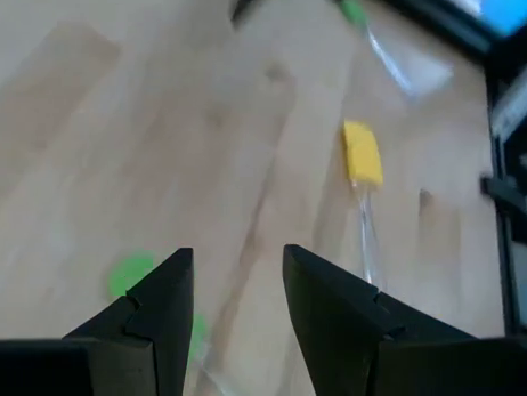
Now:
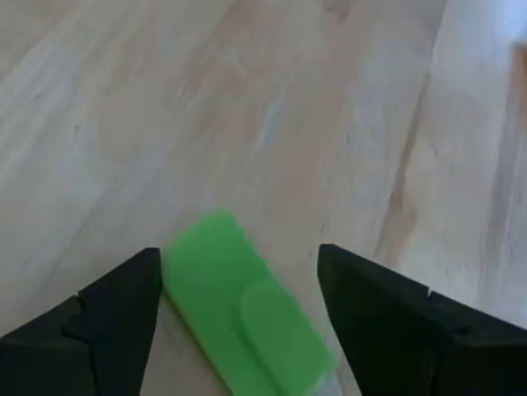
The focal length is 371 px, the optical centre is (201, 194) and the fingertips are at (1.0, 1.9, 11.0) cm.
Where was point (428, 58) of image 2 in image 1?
[275, 146]
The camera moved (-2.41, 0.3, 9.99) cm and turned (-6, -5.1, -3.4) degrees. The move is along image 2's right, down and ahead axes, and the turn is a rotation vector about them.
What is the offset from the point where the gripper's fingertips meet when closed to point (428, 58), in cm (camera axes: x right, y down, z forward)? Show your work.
Match in image 1: (275, 146)
Lens distortion: small
Corrected for the turn = (275, 146) rotated by (6, 5.1, 3.4) degrees = (316, 110)
Shift in x = 316 − 428 = -112 px
Pixels from centre = 316 − 201 = 115 px
Depth = (focal length × move right − pixels from centre × move ahead) ÷ shift = (371 × (-2.41) − 115 × 9.99) ÷ (-112) = (-894.11 − 1148.85) ÷ (-112) = -2042.96 ÷ (-112) = 18.2 cm
Right of the camera ≈ 11.3 cm
Down from the camera ≈ -6.8 cm
Offset = (right, down, depth) − fingertips = (11.3, -6.8, 18.2) − (1.0, 1.9, 11.0) = (10.3, -8.7, 7.2) cm
Between the fingers? no
